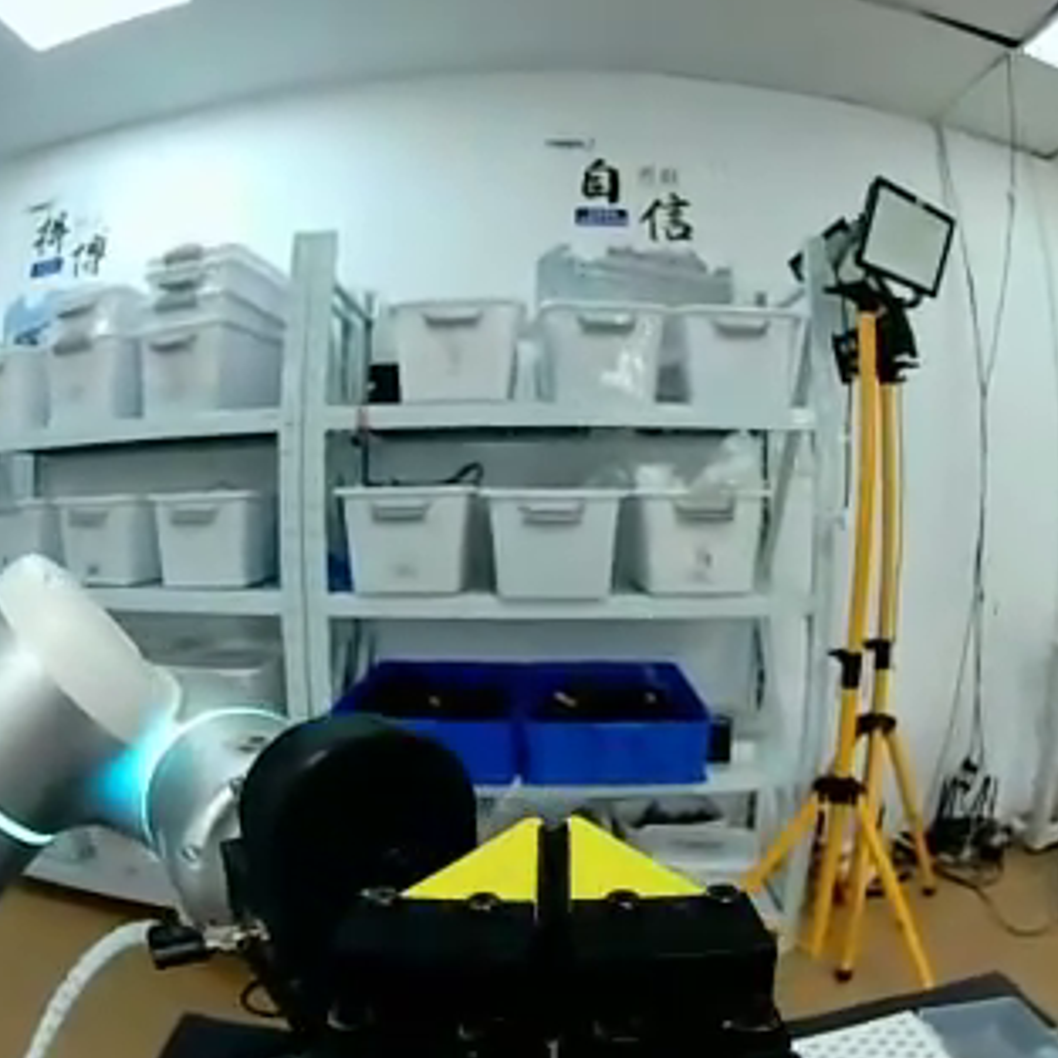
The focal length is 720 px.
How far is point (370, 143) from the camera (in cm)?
195.6
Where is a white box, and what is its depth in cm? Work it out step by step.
Location: (556, 535)
Edge pixels: (495, 545), (613, 545)
Size in the image = 613 - 495 = 118 px
Actual size ≈ 24.5 cm
Depth = focal length × actual size / size in the image = 720 × 24.5 / 118 = 149.5 cm
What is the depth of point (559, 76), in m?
1.958
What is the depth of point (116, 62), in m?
1.536
